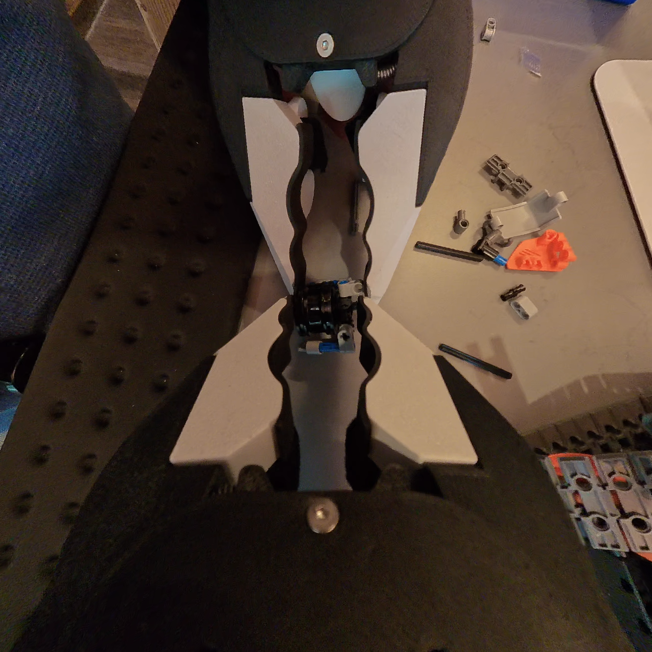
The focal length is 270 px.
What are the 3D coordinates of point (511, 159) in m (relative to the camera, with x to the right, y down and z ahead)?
(0.145, -0.129, 0.213)

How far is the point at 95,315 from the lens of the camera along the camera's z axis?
14.9 centimetres

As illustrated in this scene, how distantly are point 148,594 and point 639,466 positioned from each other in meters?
0.171

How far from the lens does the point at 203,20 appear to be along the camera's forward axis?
0.200 m

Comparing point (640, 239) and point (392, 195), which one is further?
point (640, 239)

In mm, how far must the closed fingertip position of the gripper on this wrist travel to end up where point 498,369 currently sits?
117

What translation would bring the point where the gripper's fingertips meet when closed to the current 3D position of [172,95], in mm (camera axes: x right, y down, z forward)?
(-104, -140, 32)

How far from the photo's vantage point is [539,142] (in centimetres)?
21.8

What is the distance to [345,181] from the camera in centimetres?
20.1

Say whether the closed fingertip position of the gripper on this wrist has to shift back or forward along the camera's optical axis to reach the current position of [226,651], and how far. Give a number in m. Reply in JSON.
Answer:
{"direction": "back", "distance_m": 0.116}

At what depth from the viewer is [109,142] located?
6.48 inches

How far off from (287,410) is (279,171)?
0.106m

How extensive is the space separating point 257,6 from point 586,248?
243 millimetres

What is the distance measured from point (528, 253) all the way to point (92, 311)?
27.8 cm

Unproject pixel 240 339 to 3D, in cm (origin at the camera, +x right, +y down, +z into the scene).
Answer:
(-3.1, 0.5, 10.0)

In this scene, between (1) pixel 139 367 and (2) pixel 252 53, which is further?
(1) pixel 139 367

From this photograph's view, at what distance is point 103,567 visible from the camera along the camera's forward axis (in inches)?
1.81

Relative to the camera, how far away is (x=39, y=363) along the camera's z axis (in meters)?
0.143

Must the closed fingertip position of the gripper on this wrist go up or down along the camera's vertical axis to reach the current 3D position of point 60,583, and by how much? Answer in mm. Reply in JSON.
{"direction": "down", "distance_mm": 57}

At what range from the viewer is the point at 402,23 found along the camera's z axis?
88mm

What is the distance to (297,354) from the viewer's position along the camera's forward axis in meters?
0.171

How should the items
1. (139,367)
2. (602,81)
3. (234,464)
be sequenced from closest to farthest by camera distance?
(234,464) → (139,367) → (602,81)

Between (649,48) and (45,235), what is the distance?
0.492 metres

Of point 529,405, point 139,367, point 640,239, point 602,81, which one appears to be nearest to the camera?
point 139,367

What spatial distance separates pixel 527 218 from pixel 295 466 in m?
0.232

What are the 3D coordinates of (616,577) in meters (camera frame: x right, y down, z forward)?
(0.135, 0.117, 0.127)

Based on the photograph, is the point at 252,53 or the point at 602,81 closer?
the point at 252,53
